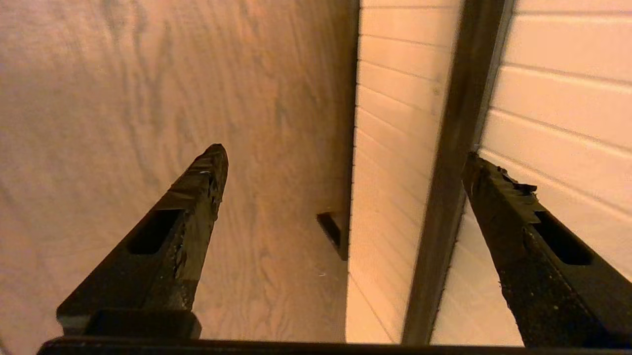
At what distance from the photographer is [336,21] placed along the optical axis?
386 mm

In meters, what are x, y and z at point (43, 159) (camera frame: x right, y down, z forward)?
(-0.297, -0.021, 0.339)

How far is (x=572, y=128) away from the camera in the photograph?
0.13m

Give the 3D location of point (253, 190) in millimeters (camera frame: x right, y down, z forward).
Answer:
(-91, 15, 449)

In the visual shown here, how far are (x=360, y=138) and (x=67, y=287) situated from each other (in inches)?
16.53

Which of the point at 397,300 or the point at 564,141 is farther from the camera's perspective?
the point at 397,300

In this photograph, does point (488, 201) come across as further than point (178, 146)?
No

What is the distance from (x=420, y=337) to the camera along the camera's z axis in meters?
0.25

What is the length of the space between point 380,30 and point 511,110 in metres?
0.14

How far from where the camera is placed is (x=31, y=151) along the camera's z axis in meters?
0.33

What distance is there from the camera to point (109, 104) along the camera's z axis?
0.34 meters

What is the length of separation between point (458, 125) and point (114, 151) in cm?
36.3

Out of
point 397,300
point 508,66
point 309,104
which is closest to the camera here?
point 508,66

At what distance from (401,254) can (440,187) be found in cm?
10.3

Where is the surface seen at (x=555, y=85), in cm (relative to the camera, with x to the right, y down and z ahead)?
(9.8, -3.9, 13.0)

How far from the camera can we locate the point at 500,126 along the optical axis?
15.8cm

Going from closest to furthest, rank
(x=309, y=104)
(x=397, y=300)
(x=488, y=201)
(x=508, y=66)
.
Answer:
(x=488, y=201) → (x=508, y=66) → (x=397, y=300) → (x=309, y=104)

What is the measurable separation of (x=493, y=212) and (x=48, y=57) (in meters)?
0.40

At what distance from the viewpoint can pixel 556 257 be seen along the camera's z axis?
0.08 meters

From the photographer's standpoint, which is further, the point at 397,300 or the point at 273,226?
the point at 273,226

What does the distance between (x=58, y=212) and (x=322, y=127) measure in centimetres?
33.7

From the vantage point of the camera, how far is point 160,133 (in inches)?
14.61

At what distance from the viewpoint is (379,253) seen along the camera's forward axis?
1.031 feet
